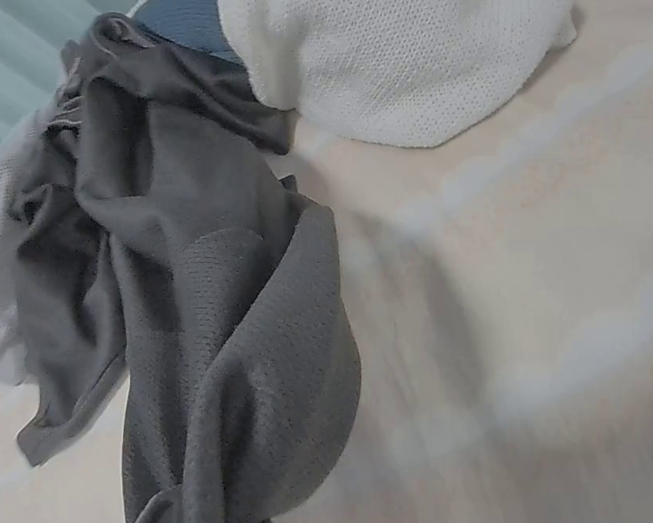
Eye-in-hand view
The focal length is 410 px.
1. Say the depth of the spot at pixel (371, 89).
I'd say 175 millimetres.
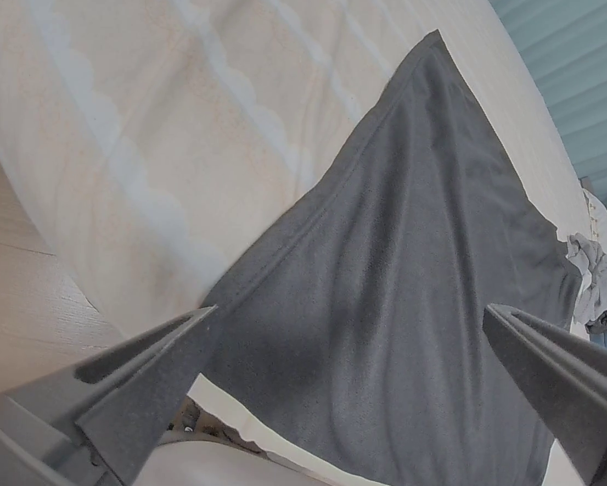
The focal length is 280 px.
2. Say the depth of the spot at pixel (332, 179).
I'd say 167 millimetres.
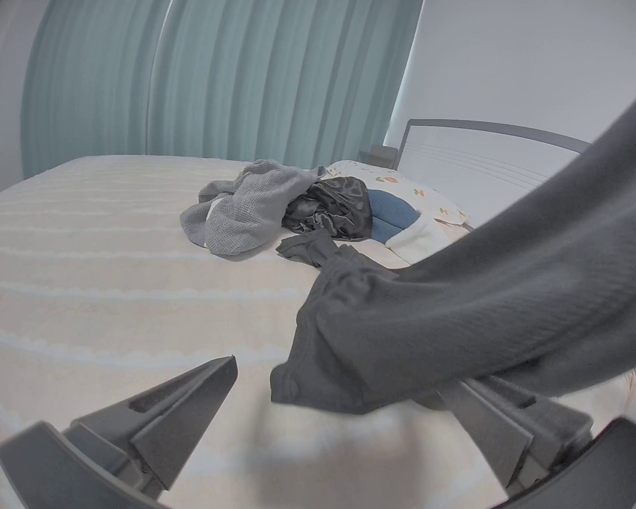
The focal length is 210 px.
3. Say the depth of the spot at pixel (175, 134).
I'd say 1135 millimetres.
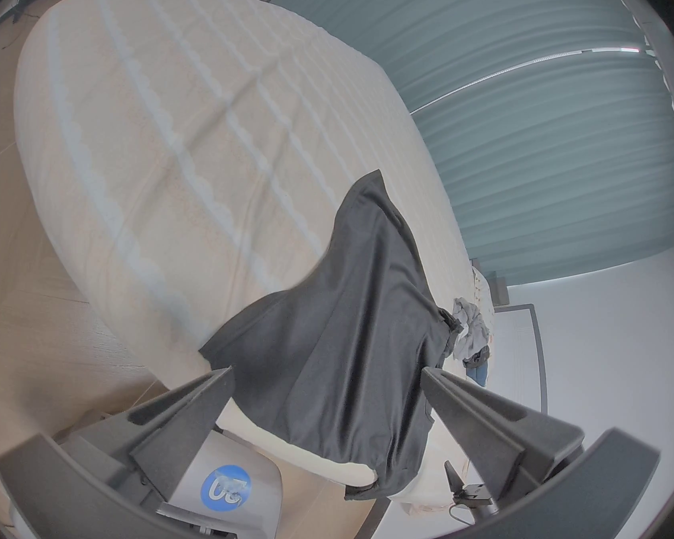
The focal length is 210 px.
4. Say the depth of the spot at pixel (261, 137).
I'd say 197 millimetres.
